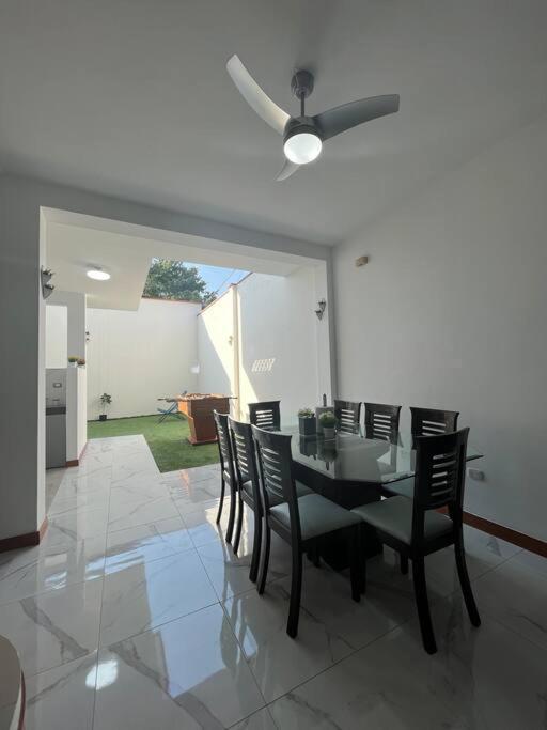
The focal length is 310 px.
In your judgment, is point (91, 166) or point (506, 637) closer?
point (506, 637)

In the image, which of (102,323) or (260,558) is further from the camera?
(102,323)

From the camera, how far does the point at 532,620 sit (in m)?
1.58

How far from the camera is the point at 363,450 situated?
219 cm

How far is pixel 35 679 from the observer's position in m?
1.34

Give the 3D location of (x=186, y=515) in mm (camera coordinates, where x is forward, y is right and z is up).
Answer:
(2836, -803, -1389)

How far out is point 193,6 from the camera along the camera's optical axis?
138 centimetres

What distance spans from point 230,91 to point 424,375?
104 inches

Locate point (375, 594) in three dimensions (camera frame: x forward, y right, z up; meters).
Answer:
(1.78, 0.59, -1.33)

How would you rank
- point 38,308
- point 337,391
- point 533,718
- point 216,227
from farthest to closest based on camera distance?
point 337,391 → point 216,227 → point 38,308 → point 533,718

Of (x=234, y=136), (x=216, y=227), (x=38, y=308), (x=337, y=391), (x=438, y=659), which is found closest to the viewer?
(x=438, y=659)

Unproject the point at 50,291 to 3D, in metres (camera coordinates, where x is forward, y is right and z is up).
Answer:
(2.72, -1.97, 0.65)

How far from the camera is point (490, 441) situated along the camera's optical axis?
2.40m

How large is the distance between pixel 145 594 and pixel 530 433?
2.75 meters

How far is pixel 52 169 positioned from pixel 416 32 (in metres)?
2.59

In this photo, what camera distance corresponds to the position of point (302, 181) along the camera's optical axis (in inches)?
105

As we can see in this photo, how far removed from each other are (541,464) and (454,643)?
136 centimetres

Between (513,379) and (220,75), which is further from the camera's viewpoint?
(513,379)

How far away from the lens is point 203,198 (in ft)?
9.49

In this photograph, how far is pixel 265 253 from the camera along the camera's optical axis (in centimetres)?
379

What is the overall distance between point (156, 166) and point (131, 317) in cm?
865

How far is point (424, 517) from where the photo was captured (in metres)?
1.55

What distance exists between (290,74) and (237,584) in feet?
9.80
